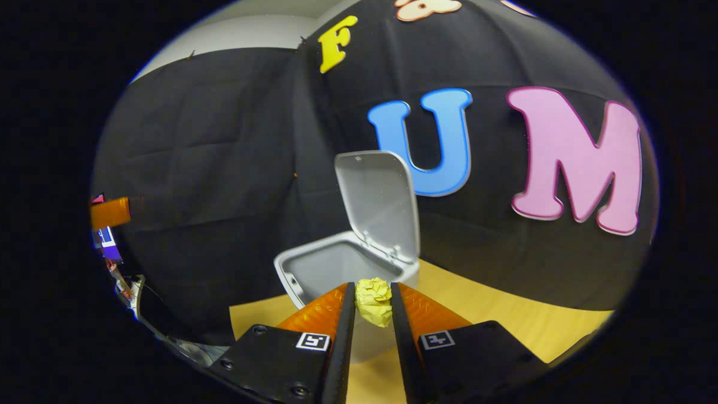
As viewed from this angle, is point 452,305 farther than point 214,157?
No

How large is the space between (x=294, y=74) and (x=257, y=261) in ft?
4.02

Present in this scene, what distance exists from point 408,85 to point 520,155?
383 mm

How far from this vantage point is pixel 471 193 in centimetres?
41.6

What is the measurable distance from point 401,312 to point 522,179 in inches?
15.62

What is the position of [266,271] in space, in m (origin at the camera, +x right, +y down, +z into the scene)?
(-0.536, 0.450, 0.939)

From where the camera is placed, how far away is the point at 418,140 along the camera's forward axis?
0.51m

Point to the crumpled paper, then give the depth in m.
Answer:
(374, 301), 0.117 m

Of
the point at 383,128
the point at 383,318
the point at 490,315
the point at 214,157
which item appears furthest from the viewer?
the point at 214,157

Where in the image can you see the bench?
[507,324]

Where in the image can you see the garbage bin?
[328, 268]

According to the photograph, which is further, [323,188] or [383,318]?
[323,188]

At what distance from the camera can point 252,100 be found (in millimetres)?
720

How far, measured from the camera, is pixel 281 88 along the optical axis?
78.9 cm

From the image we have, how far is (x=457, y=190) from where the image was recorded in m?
0.46

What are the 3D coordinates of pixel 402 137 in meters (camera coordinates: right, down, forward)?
(0.133, -0.227, 0.548)

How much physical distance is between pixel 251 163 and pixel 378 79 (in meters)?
0.69

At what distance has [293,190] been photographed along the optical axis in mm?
916

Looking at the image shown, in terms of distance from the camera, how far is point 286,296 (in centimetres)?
64.0

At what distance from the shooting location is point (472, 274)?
0.46 m
